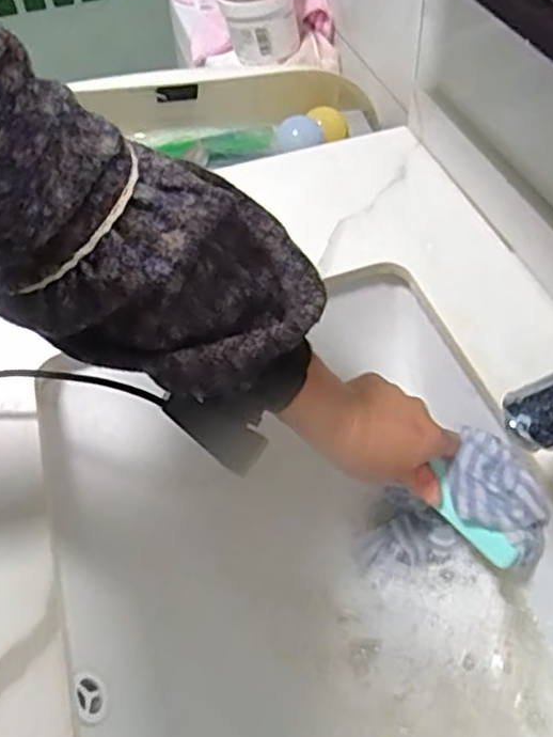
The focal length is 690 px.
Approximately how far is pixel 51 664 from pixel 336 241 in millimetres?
369

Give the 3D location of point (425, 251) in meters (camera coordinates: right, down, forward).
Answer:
(0.128, -0.102, 0.574)

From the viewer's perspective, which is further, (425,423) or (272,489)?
(272,489)

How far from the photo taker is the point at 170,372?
384 mm

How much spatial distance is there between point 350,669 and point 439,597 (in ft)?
0.267

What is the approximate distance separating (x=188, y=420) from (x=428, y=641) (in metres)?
0.243

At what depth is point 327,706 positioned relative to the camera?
19.75 inches

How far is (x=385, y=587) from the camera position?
1.772ft

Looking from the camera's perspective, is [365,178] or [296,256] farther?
[365,178]

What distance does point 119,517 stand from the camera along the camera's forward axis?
0.539 metres

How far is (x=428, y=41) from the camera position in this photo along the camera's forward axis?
2.048ft

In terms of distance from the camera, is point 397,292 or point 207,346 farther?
point 397,292

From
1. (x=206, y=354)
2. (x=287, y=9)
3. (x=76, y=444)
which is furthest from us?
(x=287, y=9)

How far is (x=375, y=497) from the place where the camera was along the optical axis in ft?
1.921

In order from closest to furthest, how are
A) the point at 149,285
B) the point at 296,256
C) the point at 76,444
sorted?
the point at 149,285 < the point at 296,256 < the point at 76,444

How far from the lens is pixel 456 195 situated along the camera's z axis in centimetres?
62.3

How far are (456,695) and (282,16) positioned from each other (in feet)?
2.466

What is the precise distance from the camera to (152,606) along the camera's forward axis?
20.37 inches

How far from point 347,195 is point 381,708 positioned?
0.404 m

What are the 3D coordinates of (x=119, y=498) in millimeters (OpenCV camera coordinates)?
(-118, 94, 546)

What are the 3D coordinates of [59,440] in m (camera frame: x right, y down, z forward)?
(-0.160, 0.050, 0.531)

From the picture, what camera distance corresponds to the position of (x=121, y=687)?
47.8 centimetres

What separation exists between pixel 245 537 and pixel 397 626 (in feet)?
0.430
